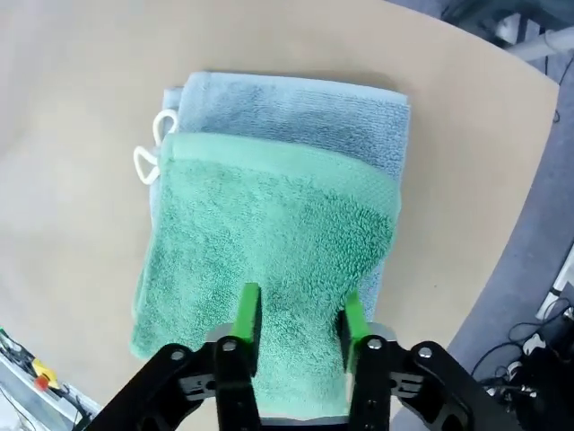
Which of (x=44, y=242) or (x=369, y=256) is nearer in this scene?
(x=369, y=256)

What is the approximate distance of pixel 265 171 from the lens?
0.528ft

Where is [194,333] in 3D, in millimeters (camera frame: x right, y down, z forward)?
(-60, 70, 193)

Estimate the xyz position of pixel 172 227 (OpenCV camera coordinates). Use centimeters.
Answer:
(-7.1, 0.3, 19.1)

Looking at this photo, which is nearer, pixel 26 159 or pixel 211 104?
pixel 211 104

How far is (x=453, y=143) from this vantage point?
0.199 metres

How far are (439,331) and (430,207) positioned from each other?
0.361ft

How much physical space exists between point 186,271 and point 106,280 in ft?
0.606

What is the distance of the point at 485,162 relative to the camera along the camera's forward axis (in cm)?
19.7

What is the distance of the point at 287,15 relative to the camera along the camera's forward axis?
0.641 feet

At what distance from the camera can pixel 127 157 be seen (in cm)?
25.6

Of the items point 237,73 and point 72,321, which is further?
point 72,321

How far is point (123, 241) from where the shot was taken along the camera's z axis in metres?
0.287

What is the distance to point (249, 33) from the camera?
205 millimetres

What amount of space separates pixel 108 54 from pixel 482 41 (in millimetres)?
300

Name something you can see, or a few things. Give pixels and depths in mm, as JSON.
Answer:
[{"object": "light blue towel", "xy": [296, 111], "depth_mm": 200}]

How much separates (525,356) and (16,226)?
174.9 centimetres

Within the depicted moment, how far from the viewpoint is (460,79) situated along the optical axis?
18.4 centimetres
